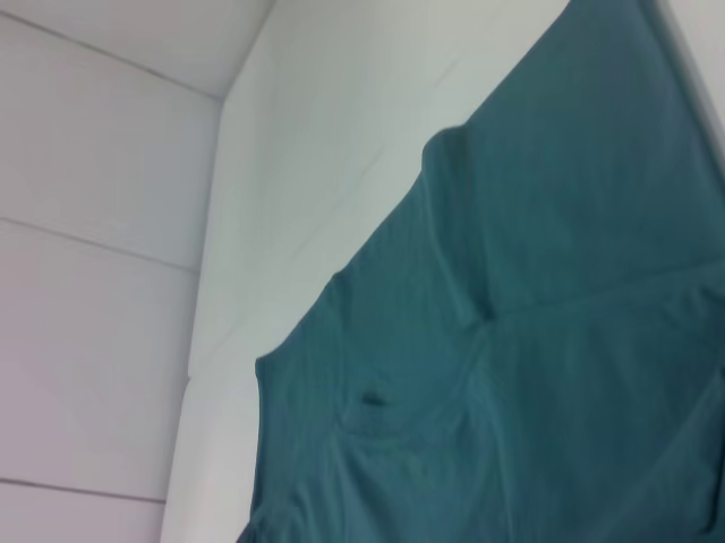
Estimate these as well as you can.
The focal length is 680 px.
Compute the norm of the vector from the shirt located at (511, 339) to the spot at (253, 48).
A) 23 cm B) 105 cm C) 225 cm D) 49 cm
B) 105 cm

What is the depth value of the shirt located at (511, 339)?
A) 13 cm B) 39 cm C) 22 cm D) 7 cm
B) 39 cm

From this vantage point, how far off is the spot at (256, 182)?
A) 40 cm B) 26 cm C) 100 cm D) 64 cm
C) 100 cm

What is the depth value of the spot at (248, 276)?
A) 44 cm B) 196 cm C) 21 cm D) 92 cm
D) 92 cm

